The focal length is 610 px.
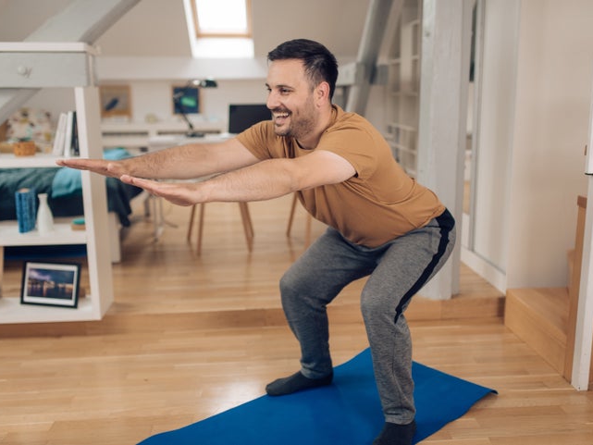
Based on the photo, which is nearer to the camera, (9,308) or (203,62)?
(9,308)

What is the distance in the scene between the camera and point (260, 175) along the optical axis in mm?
1588

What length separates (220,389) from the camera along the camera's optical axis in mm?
2494

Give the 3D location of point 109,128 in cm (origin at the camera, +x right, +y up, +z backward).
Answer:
(-240, 121, -782)

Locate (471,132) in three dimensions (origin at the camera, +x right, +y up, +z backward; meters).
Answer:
(1.16, 0.60, -4.00)

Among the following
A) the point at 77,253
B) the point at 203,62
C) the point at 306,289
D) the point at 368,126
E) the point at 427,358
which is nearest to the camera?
the point at 368,126

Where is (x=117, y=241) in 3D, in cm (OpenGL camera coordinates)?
(-119, -13, -405)

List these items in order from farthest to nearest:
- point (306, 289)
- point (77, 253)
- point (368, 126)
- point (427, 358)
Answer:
1. point (77, 253)
2. point (427, 358)
3. point (306, 289)
4. point (368, 126)

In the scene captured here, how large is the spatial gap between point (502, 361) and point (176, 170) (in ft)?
5.52

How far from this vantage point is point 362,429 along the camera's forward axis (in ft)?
7.06

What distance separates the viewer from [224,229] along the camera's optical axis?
16.7ft

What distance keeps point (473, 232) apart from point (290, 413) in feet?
6.32

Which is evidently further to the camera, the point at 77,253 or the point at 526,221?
the point at 77,253

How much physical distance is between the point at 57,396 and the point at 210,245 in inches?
85.0

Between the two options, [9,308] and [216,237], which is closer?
[9,308]

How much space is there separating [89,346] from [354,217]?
164 centimetres

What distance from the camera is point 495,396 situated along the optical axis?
239cm

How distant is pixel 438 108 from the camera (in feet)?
9.79

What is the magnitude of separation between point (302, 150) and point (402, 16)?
4.20m

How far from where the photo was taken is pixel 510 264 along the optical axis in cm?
313

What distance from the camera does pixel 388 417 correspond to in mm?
2077

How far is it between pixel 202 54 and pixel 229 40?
40 centimetres

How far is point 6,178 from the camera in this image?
400 centimetres
